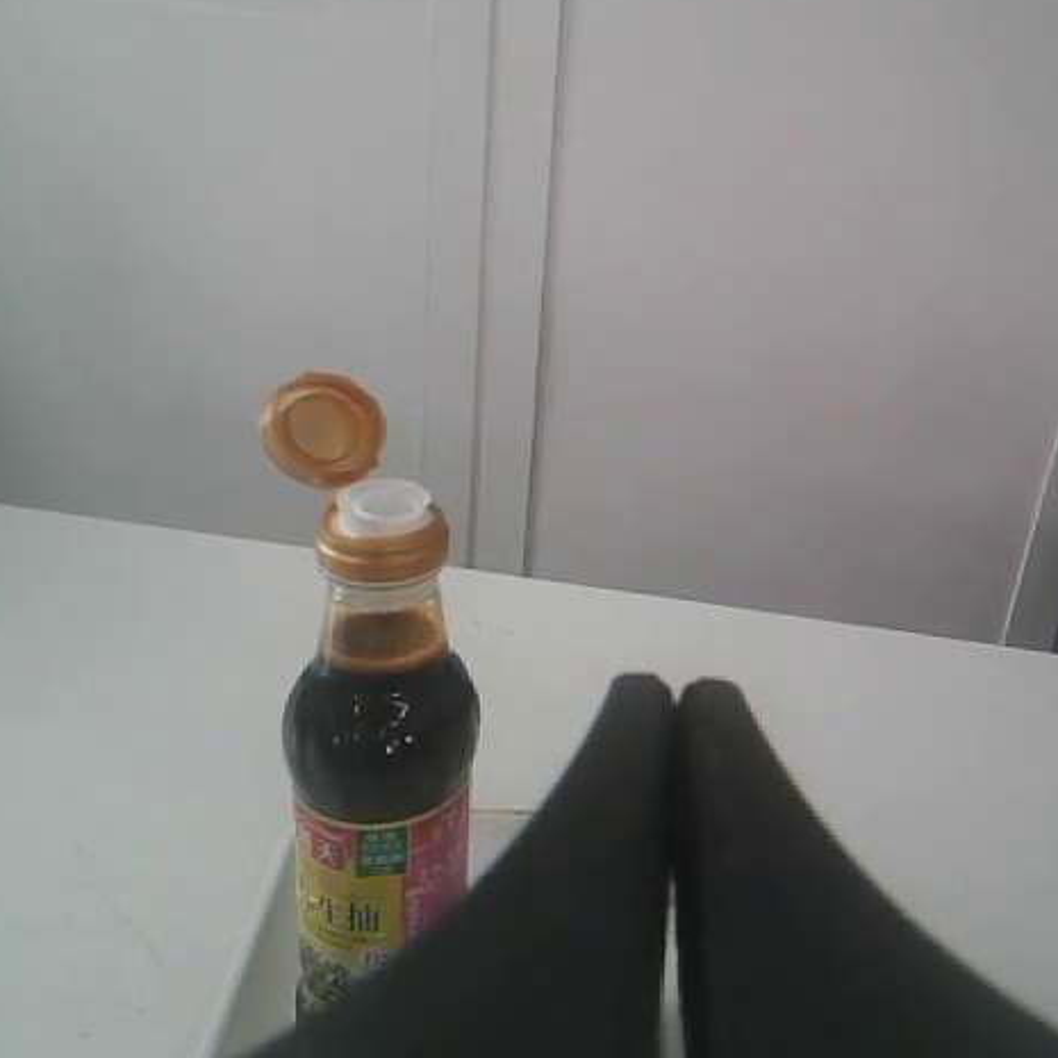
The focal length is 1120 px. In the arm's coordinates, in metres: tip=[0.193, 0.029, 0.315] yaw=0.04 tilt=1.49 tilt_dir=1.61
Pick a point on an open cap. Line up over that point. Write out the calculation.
Open cap: at (324, 431)
Spot straight below the gripper: below the image
Offset right in the image ≈ -0.109 m
Offset up in the image ≈ 0.247 m
Image right, in the arm's axes = (cos(yaw), sin(yaw)) = (cos(0.04), sin(0.04)) = (0.999, 0.040)
Image up, in the arm's axes = (-sin(yaw), cos(yaw)) = (-0.040, 0.999)
Move = offset right * image right + offset up * image up = -0.109 * (0.999, 0.040) + 0.247 * (-0.040, 0.999) = (-0.119, 0.242) m
Goal = tip + move = (0.193, 0.029) + (-0.119, 0.242) = (0.074, 0.271) m
Length of the move = sqrt((-0.119)^2 + 0.242^2) = 0.270 m
Lined up to begin with (within 0.02 m)? 0.270 >= 0.02, so no
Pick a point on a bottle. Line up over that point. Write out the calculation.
Bottle: at (376, 765)
Spot straight below the gripper: below the image
Offset right in the image ≈ -0.085 m
Offset up in the image ≈ 0.196 m
Image right, in the arm's axes = (cos(yaw), sin(yaw)) = (cos(0.04), sin(0.04)) = (0.999, 0.040)
Image up, in the arm's axes = (-sin(yaw), cos(yaw)) = (-0.040, 0.999)
Move = offset right * image right + offset up * image up = -0.085 * (0.999, 0.040) + 0.196 * (-0.040, 0.999) = (-0.093, 0.192) m
Goal = tip + move = (0.193, 0.029) + (-0.093, 0.192) = (0.100, 0.221) m
Length of the move = sqrt((-0.093)^2 + 0.192^2) = 0.213 m
Lined up to begin with (within 0.02 m)? 0.213 >= 0.02, so no
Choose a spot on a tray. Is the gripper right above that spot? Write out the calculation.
Tray: at (258, 970)
Spot straight below the gripper: below the image
Offset right in the image ≈ -0.153 m
Offset up in the image ≈ 0.244 m
Image right, in the arm's axes = (cos(yaw), sin(yaw)) = (cos(0.04), sin(0.04)) = (0.999, 0.040)
Image up, in the arm's axes = (-sin(yaw), cos(yaw)) = (-0.040, 0.999)
Move = offset right * image right + offset up * image up = -0.153 * (0.999, 0.040) + 0.244 * (-0.040, 0.999) = (-0.163, 0.238) m
Goal = tip + move = (0.193, 0.029) + (-0.163, 0.238) = (0.030, 0.267) m
Length of the move = sqrt((-0.163)^2 + 0.238^2) = 0.288 m
Lined up (within 0.02 m)? 0.288 >= 0.02, so no
